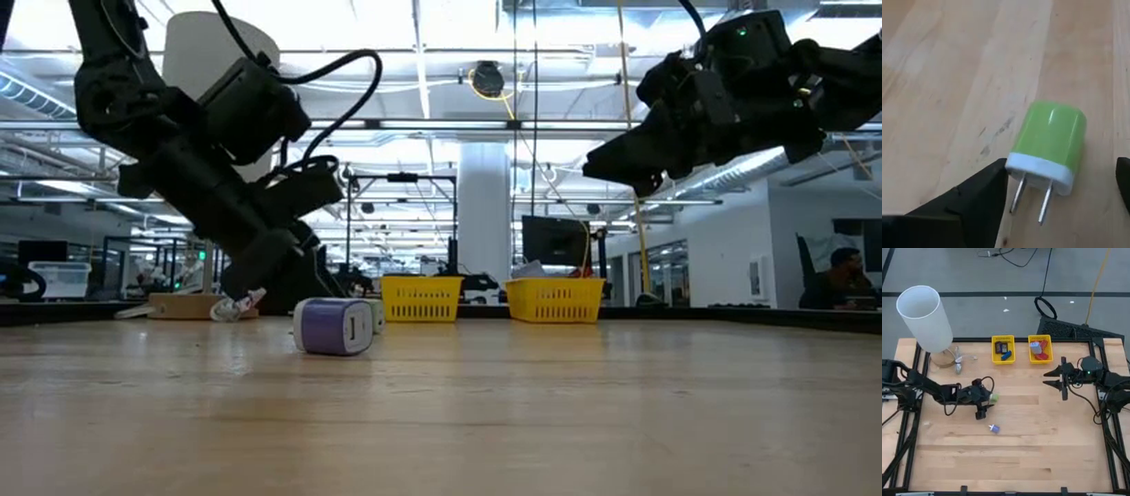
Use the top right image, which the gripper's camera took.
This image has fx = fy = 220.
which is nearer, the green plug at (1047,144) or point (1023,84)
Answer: The green plug at (1047,144).
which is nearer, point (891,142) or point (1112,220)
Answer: Point (1112,220).
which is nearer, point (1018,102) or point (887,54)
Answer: Point (1018,102).
